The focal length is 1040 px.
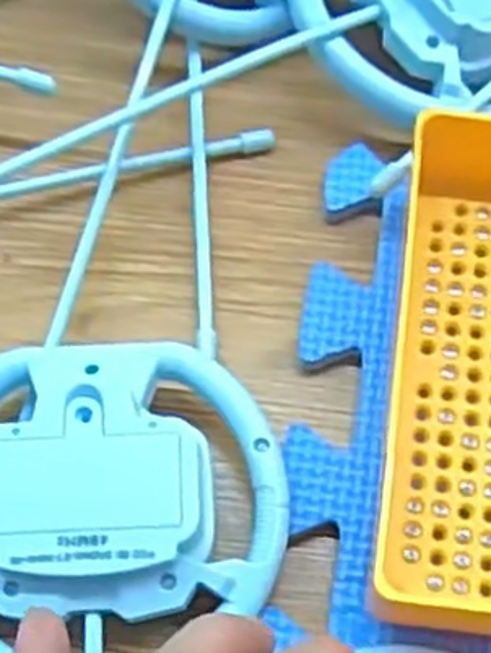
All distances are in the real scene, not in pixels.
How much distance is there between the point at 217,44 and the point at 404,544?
0.185m

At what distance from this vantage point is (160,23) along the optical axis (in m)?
0.350

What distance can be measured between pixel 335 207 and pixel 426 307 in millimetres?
52

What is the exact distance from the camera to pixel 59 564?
0.866 feet

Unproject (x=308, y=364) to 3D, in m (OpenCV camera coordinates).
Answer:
(0.019, 0.012, 0.321)

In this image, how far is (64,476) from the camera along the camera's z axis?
0.893ft

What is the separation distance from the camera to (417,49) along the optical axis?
0.349m

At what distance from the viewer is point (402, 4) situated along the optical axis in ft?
1.153

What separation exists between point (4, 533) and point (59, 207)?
12.9cm

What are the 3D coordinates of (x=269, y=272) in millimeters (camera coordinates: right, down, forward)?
(8, -17, 343)

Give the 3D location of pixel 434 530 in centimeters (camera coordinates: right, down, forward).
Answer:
(5.2, 5.6, 27.9)

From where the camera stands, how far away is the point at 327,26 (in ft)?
1.154

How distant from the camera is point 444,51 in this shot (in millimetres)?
349

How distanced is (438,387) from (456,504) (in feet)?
0.118

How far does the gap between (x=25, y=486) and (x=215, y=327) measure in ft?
0.279

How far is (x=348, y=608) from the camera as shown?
28.0cm

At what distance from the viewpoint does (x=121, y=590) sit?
0.878 feet
